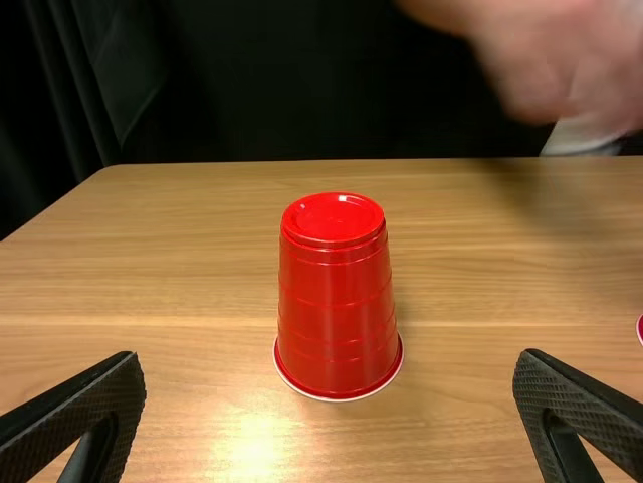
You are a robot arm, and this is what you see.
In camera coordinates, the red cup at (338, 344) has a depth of 23.7 cm.
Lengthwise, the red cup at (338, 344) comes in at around 13.5 cm.
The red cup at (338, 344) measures 7.0 cm across.
